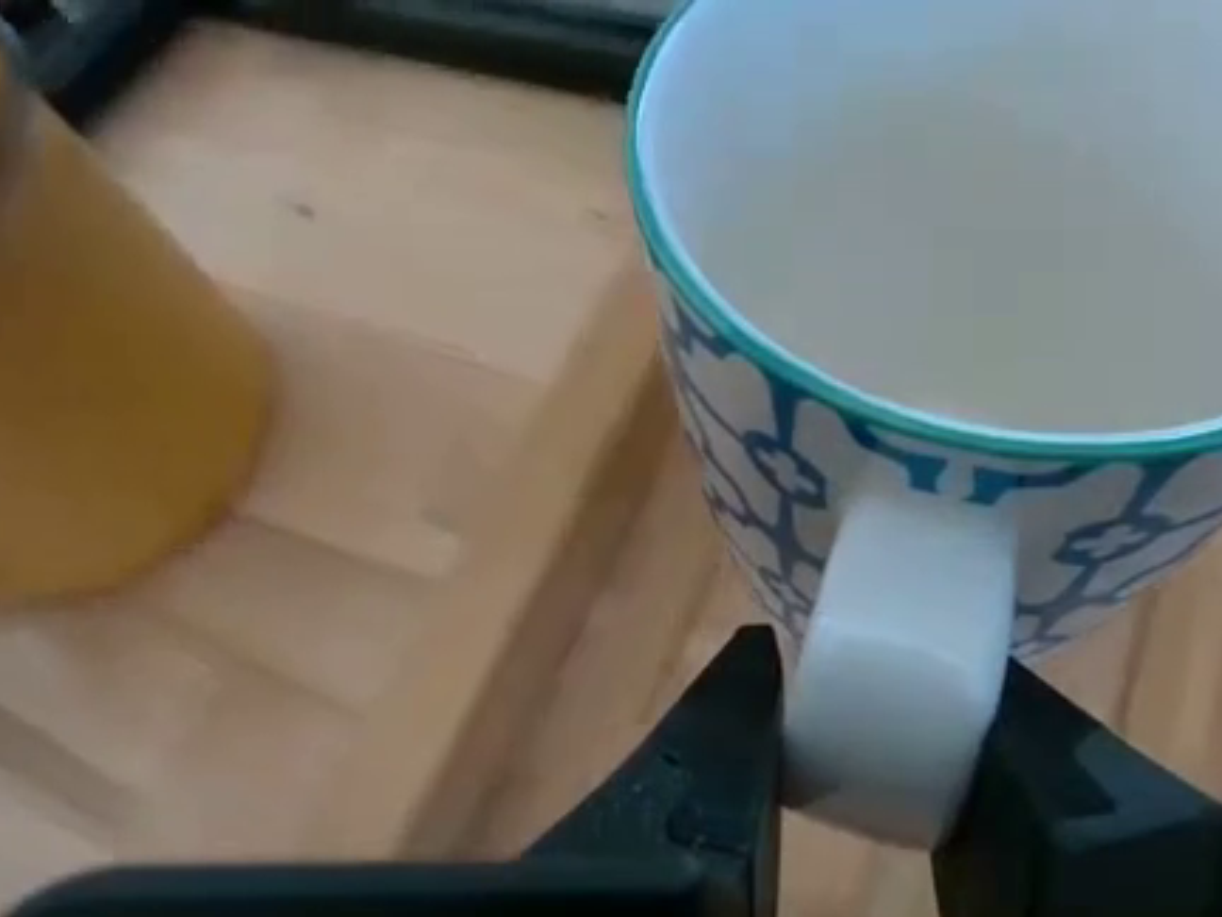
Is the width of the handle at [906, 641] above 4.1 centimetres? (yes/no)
No.
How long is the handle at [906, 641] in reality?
3.0 centimetres.
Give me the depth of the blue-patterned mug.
12.0 centimetres.
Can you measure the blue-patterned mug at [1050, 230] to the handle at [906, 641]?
7.0 centimetres.
